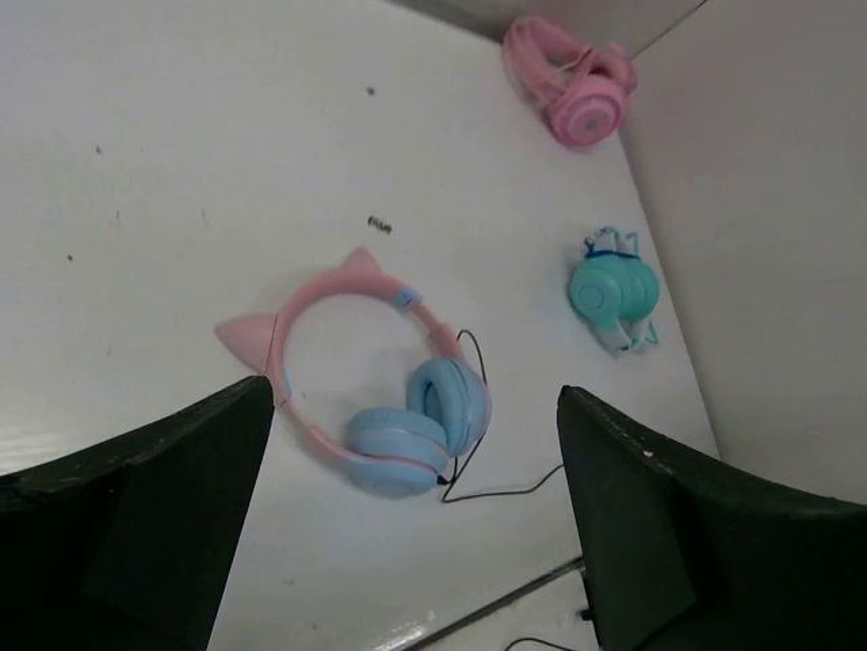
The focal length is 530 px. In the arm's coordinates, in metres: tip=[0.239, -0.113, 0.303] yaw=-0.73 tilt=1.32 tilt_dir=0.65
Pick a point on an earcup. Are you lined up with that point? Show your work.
Earcup: pixel (447, 392)
Spot straight below the gripper: (175, 476)
Gap right in the picture ≈ 0.189 m
Gap up in the picture ≈ 0.078 m
Picture right, in the arm's axes = (cos(yaw), sin(yaw)) = (cos(-0.73), sin(-0.73)) = (0.745, -0.667)
Picture up, in the arm's axes = (-sin(yaw), cos(yaw)) = (0.667, 0.745)
Move = gap right · picture right + gap up · picture up = 0.189 · (0.745, -0.667) + 0.078 · (0.667, 0.745) = (0.193, -0.068) m
Target = tip + move = (0.239, -0.113) + (0.193, -0.068) = (0.432, -0.181) m
Distance to move = √(0.193² + (-0.068)²) = 0.205 m
Lined up (within 0.02 m)? 0.205 ≥ 0.02, so no
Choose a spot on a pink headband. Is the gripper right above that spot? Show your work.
Pink headband: pixel (258, 338)
Spot straight below the gripper: (175, 476)
Gap right in the picture ≈ 0.045 m
Gap up in the picture ≈ 0.114 m
Picture right, in the arm's axes = (cos(yaw), sin(yaw)) = (cos(-0.73), sin(-0.73)) = (0.745, -0.667)
Picture up, in the arm's axes = (-sin(yaw), cos(yaw)) = (0.667, 0.745)
Move = gap right · picture right + gap up · picture up = 0.045 · (0.745, -0.667) + 0.114 · (0.667, 0.745) = (0.110, 0.055) m
Target = tip + move = (0.239, -0.113) + (0.110, 0.055) = (0.349, -0.058) m
Distance to move = √(0.110² + 0.055²) = 0.123 m
Lined up (within 0.02 m)? 0.123 ≥ 0.02, so no
